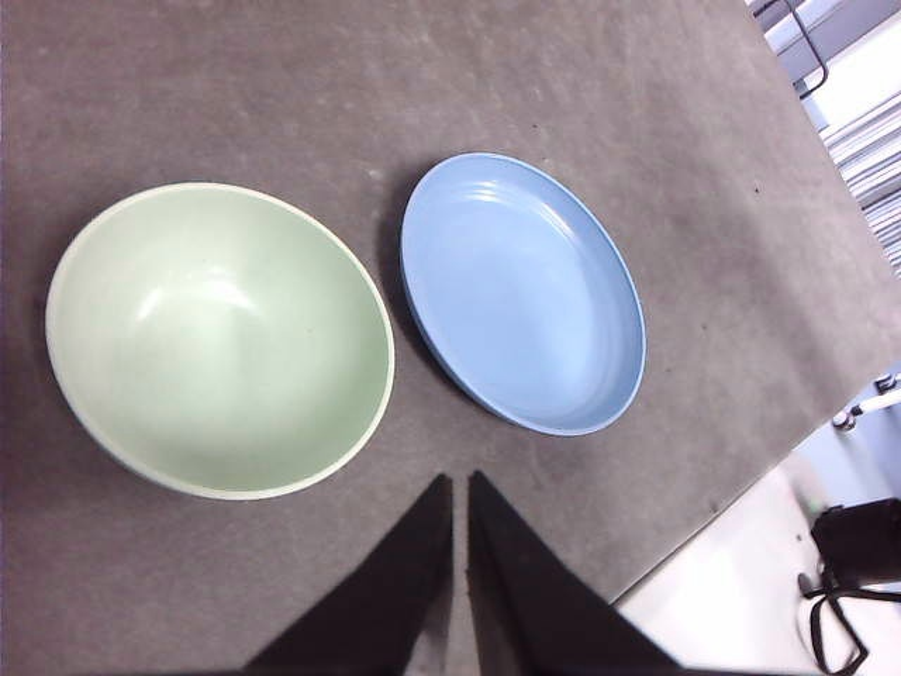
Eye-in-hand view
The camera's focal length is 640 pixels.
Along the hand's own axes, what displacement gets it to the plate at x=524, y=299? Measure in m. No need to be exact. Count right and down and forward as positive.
0.04, 0.06, 0.31
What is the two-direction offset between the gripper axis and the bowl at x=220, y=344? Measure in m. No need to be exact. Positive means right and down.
-0.12, 0.04
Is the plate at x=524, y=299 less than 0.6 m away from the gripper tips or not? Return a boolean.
True
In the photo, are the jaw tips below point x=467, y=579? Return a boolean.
False
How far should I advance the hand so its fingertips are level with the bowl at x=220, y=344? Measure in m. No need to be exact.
0.18
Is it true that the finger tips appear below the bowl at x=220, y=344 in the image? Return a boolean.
True
